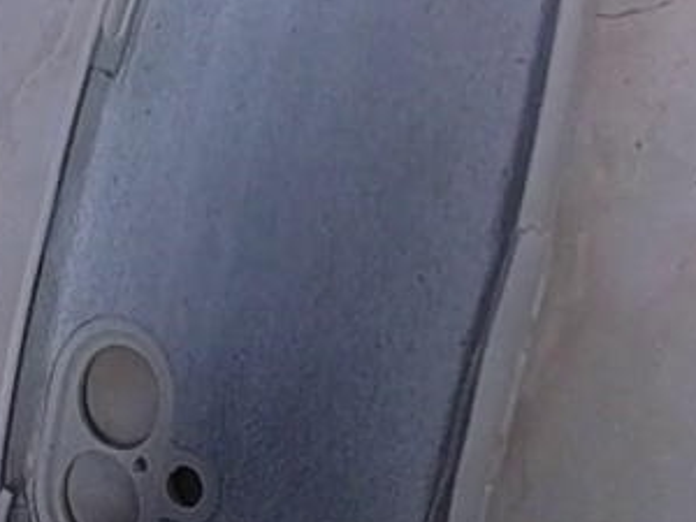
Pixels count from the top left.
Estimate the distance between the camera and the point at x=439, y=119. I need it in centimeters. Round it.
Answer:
11 centimetres.
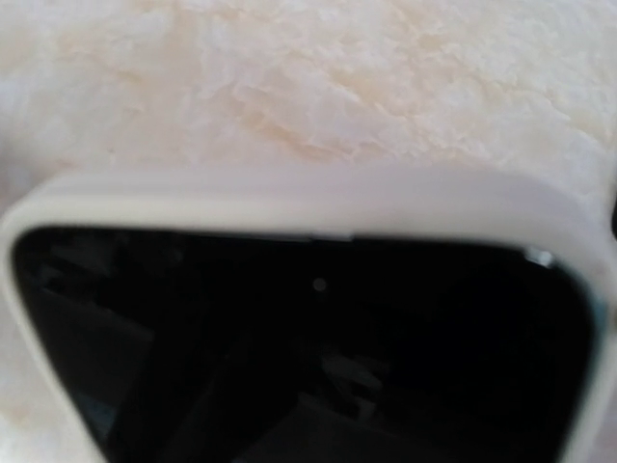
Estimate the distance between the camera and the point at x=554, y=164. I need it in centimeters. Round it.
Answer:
26 centimetres.
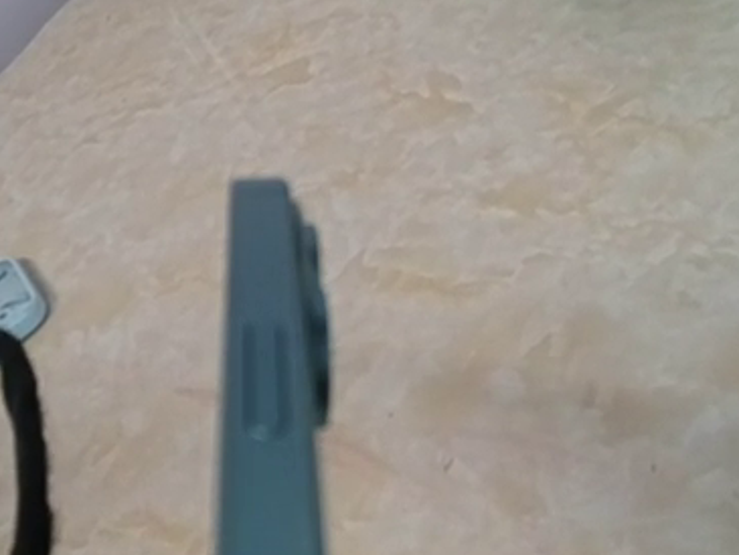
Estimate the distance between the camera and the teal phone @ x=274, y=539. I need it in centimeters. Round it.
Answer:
7 centimetres.
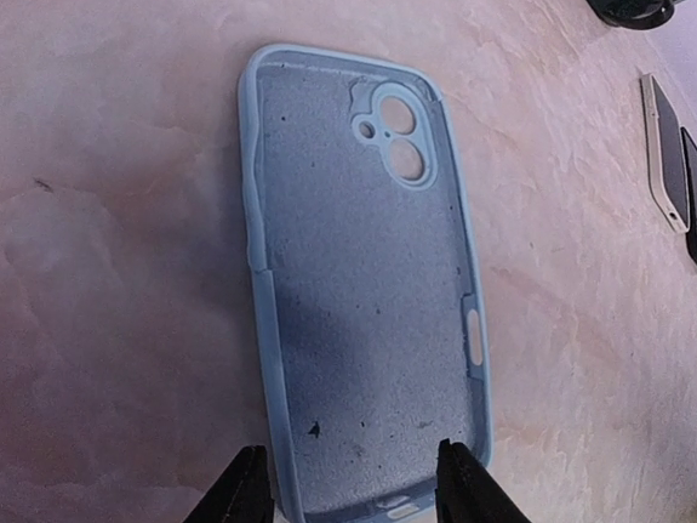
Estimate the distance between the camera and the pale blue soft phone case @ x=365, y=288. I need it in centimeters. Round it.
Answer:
13 centimetres.
